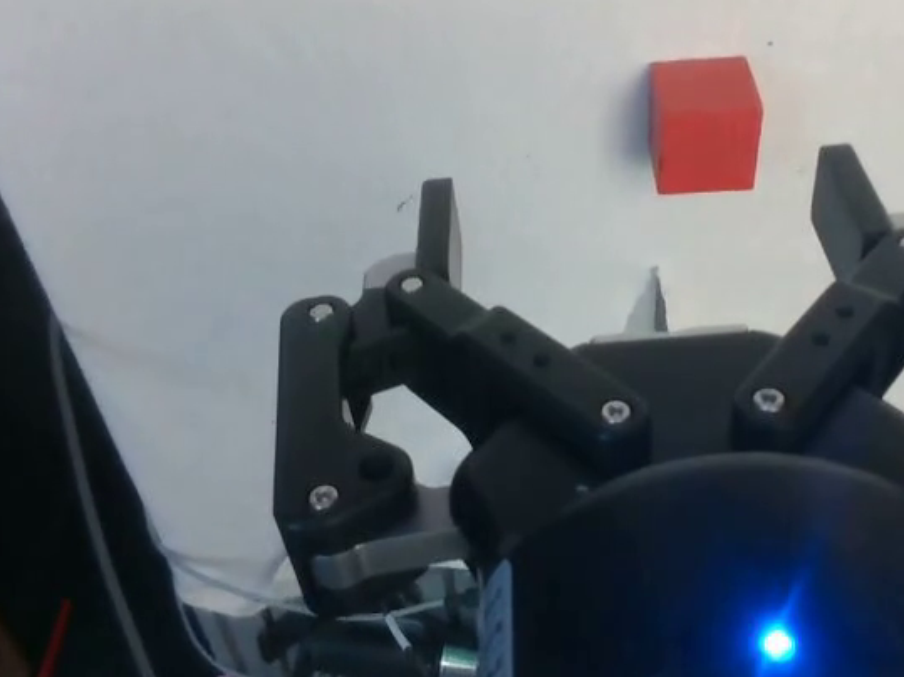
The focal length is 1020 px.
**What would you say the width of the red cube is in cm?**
I'd say 5.3cm.

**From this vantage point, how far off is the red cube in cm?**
Approximately 49.6cm.

